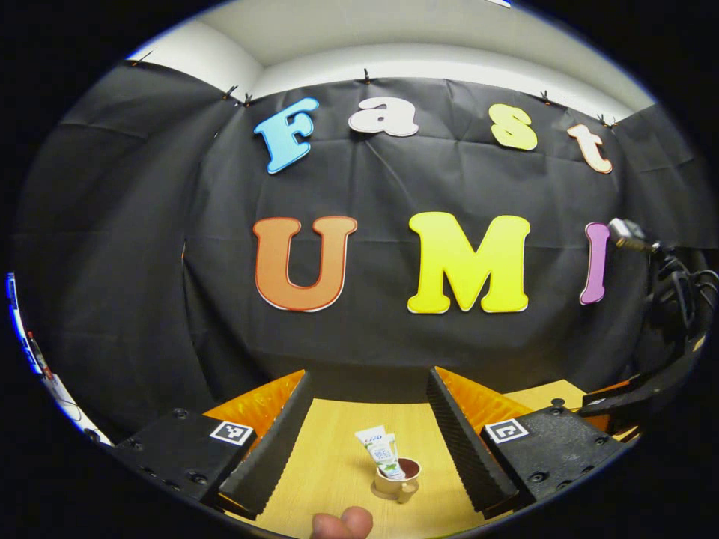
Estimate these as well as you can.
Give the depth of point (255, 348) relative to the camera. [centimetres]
63.7 cm, roughly.
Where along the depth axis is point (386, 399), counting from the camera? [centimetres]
Somewhere near 62.4 cm.
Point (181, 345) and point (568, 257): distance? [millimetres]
I get 1256 mm.
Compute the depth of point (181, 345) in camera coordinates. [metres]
The depth is 0.578 m.
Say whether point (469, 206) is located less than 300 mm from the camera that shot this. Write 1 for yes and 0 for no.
0
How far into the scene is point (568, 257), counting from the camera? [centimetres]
About 52.8 cm from the camera.
